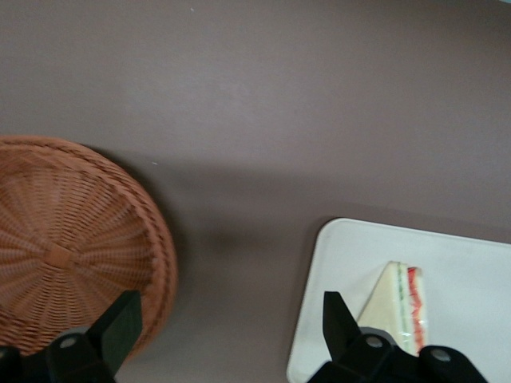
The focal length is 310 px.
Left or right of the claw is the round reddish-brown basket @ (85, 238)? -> Left, judging by the image.
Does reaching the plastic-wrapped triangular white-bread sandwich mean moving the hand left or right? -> Should be right.
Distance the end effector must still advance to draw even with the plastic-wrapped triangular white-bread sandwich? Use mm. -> Something like 225 millimeters.
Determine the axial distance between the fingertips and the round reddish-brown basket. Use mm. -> Something like 214 millimeters.
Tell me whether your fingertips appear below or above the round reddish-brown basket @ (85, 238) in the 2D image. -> In the 2D image, the fingertips are below the round reddish-brown basket @ (85, 238).
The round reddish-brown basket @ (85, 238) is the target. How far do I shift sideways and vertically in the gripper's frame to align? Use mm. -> Shift 198 millimeters left and 37 millimeters down.
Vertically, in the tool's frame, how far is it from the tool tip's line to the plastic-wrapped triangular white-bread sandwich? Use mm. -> Go 138 millimeters down.
